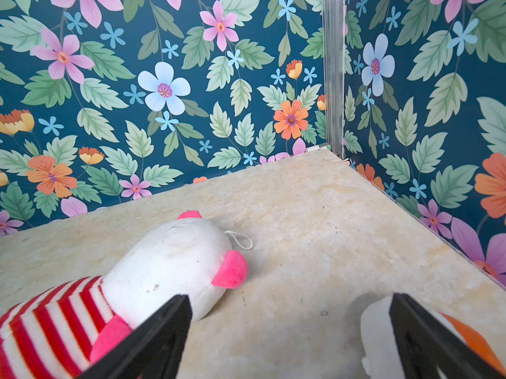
[request] up or down, gripper frame, gripper line to the plush toy seen at (56, 333), how far
(in inches)
[reply] 2.9 inches down
[request] Say whether the plush toy seen at (56, 333) is left of the gripper.
[reply] yes
[request] What's the approach-axis offset to the plush toy seen at (56, 333) from the fingertips in inches?
[reply] 1.2 inches
